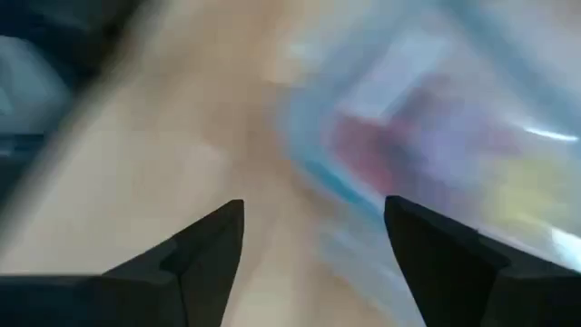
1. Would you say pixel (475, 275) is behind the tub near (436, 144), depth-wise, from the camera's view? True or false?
false
